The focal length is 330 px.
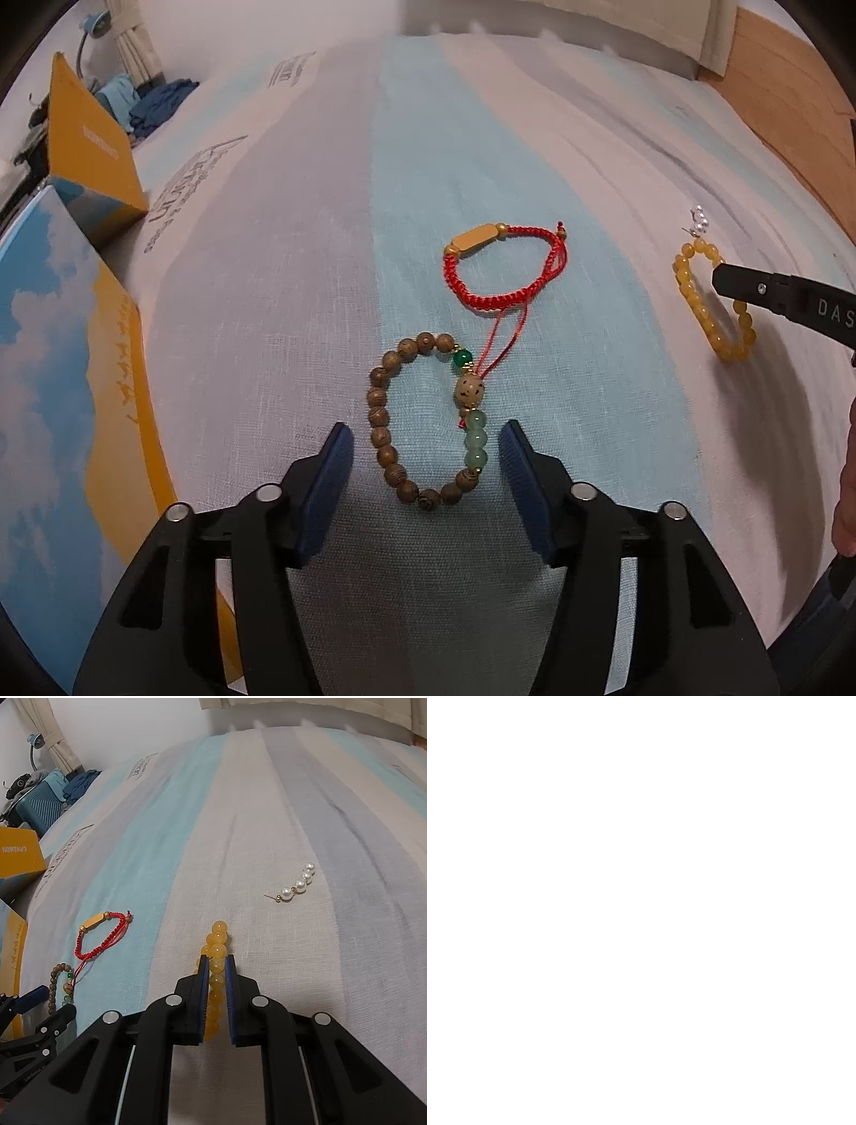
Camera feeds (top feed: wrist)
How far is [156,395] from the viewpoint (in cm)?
13.1

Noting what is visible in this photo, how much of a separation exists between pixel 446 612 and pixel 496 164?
0.926 feet

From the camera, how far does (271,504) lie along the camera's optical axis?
6.8cm

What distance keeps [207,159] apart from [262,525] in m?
0.45

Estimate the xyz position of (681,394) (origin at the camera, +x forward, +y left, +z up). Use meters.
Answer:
(0.124, -0.125, -0.021)

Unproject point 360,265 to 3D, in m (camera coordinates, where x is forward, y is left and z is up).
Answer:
(0.167, 0.034, 0.045)

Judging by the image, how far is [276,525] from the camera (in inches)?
2.56

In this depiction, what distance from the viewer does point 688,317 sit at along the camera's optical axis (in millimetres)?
146

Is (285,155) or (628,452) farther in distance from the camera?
(285,155)

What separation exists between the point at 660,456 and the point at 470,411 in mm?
89

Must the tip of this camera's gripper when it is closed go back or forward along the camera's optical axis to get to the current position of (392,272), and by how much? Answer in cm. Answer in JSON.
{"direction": "forward", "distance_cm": 3.3}

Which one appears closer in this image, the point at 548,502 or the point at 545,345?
the point at 548,502

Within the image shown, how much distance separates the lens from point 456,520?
4.22 inches

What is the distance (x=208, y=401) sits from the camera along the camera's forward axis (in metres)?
0.13

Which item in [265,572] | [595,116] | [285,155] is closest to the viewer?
[265,572]

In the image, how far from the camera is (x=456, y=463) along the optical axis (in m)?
0.12

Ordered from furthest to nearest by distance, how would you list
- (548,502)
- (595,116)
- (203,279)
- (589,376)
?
(595,116) > (203,279) > (589,376) > (548,502)

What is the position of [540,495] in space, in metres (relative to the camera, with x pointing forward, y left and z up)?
(0.076, -0.030, -0.037)

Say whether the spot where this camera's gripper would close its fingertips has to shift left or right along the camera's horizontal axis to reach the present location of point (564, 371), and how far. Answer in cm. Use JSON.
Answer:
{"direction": "right", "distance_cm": 6.0}

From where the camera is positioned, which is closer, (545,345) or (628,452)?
(628,452)

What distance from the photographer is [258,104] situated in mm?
430

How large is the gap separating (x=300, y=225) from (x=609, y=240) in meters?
0.20

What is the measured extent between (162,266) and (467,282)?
220 mm

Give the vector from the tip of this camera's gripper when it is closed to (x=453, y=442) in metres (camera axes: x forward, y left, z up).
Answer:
(-0.009, -0.011, 0.001)

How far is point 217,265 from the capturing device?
0.18 metres

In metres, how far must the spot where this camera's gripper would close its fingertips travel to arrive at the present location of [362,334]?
0.05

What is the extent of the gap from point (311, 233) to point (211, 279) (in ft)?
0.23
